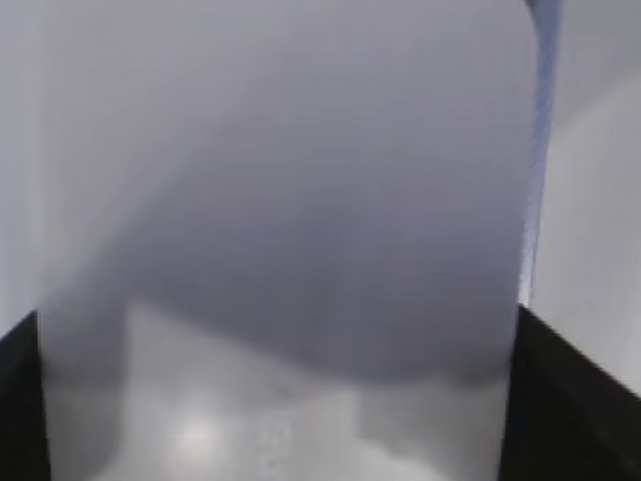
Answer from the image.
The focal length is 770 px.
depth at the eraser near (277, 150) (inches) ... 4
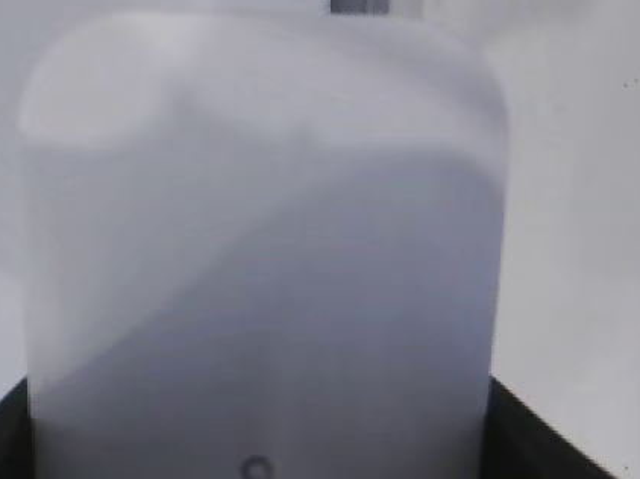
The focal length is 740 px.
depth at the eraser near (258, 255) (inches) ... 4
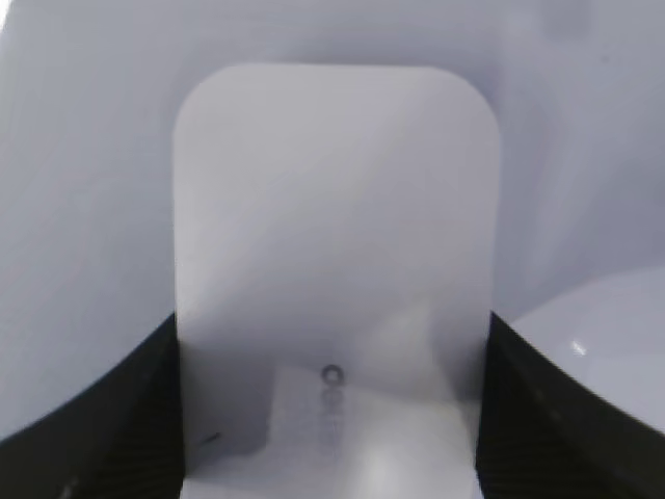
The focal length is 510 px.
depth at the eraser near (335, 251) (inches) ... 4
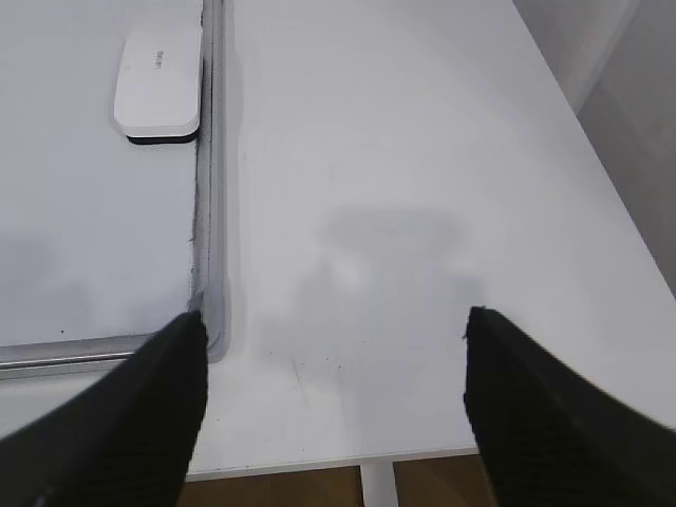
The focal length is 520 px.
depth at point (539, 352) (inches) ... 4
